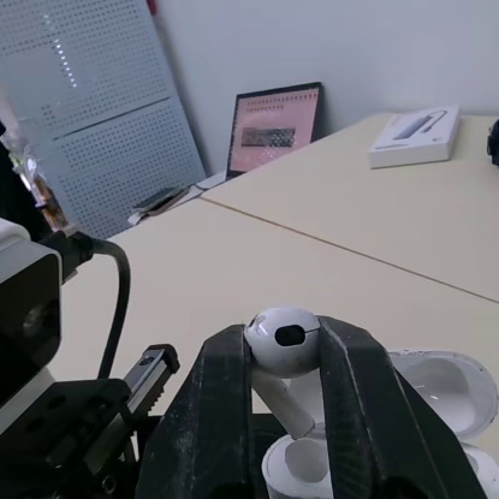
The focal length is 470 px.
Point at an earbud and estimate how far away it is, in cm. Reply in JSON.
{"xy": [283, 336], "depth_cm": 9.6}
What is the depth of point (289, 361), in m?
0.093
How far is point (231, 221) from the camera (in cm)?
64.2
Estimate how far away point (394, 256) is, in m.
0.442
